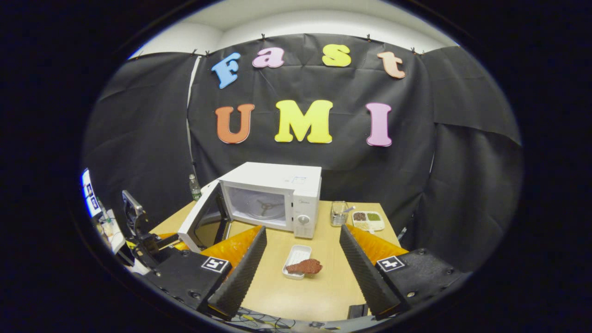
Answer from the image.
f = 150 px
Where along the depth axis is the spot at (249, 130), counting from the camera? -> The depth is 92.9 cm.
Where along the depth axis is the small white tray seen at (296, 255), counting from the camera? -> The depth is 45.3 cm.
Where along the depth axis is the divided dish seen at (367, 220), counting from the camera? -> The depth is 63.7 cm.
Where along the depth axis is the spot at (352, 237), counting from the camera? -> The depth is 11.4 cm.
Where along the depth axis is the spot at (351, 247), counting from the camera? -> The depth is 10.4 cm.
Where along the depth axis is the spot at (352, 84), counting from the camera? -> The depth is 71.9 cm.
